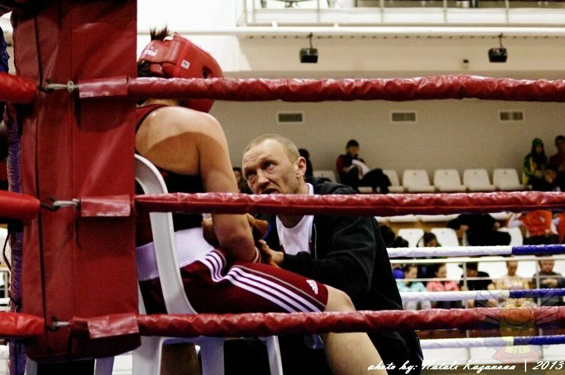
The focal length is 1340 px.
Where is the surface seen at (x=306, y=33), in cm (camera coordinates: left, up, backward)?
(-27, 178, -1543)

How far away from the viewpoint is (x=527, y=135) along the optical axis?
786 inches

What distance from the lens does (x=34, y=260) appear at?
2.55m

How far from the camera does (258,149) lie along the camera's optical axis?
12.6 feet

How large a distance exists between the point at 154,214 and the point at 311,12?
43.3 ft

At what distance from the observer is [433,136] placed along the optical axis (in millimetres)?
19625

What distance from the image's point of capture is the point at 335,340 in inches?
119

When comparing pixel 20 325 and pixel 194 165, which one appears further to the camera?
pixel 194 165

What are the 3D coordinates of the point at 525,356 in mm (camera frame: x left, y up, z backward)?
(-1092, -759, -6004)

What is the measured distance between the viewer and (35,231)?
2.54 meters

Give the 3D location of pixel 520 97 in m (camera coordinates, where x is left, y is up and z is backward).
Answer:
(-0.48, 0.18, -2.70)

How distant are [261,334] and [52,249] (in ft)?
1.40

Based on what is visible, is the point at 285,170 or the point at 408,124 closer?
the point at 285,170

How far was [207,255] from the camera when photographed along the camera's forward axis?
2883 millimetres

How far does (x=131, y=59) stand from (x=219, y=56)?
13.4m

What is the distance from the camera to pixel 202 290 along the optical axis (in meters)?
2.82

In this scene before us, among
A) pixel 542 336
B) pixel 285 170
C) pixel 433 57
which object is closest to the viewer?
pixel 285 170

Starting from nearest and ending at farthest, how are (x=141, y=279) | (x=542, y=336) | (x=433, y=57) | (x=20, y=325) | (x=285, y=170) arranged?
(x=20, y=325) < (x=141, y=279) < (x=285, y=170) < (x=542, y=336) < (x=433, y=57)

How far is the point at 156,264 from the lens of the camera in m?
2.84

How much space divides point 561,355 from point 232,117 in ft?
38.6

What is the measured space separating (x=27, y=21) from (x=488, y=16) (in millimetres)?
14024

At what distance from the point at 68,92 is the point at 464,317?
2.88 ft

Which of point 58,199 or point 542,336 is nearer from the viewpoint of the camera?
point 58,199
